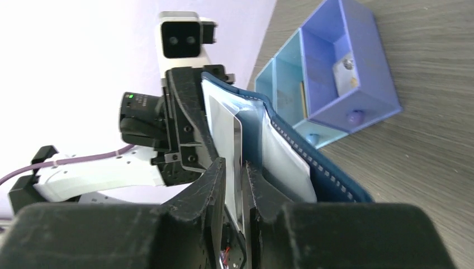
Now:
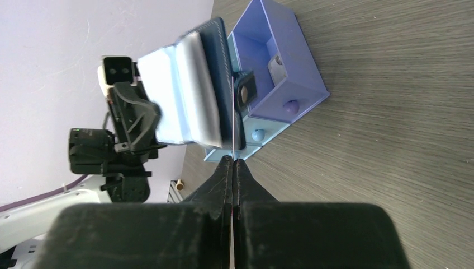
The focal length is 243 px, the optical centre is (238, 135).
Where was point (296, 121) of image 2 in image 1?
[356, 132]
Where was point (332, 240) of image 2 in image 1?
on the gripper
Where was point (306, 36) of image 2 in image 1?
[383, 41]
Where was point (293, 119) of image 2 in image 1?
[353, 129]
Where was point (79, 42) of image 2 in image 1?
[147, 23]
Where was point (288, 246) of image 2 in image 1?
on the gripper
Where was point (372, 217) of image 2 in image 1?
on the gripper
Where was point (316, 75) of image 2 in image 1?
[389, 86]
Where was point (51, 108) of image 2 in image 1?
[115, 82]
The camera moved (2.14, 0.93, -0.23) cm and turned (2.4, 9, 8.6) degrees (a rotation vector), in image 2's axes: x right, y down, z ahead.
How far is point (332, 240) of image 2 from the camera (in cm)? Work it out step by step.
Same point in image 1: it moves with the camera, so can't triangulate
Depth by eye ≈ 3.1 cm
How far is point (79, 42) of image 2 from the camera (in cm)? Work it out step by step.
Same point in image 1: (147, 23)
Lens distortion: small
Corrected for the turn = (147, 23) rotated by (-2.4, -9, -8.6) degrees = (86, 45)
Shift in x = 86 - 79 = 7 px, too small to triangulate
Depth by eye ≈ 61.6 cm
